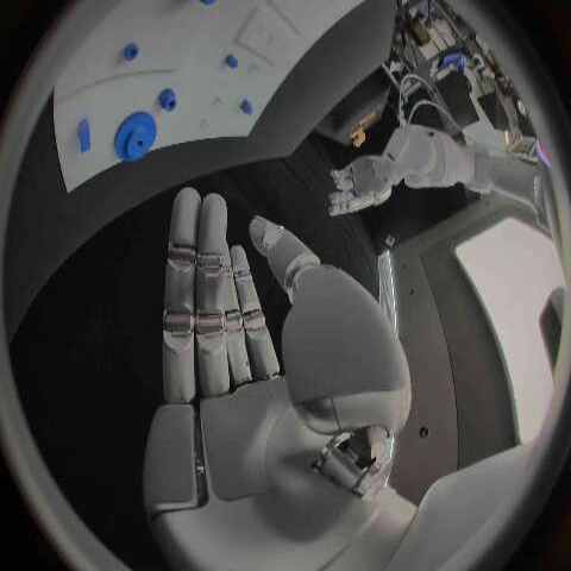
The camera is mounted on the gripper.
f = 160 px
distance from camera to the spot at column 353, row 268? No need to be exact.
Answer: about 1.6 meters
Note to self: check how much farther the spot at column 368, row 218 is from the camera than the spot at column 242, row 137. No need to be exact.
Answer: about 2.3 meters
Which is farther away in this picture, the spot at column 389, row 243 or the spot at column 336, row 251?
Answer: the spot at column 389, row 243
Camera distance of the spot at column 357, row 232? No need to be exact.
Answer: about 2.2 meters
Give the depth of the spot at column 290, row 165 relative to the camera. No need to be exact.
Answer: about 1.4 meters
How distant is the spot at column 336, row 251 from the spot at column 242, row 137? No need to be exact.
Answer: about 1.2 meters
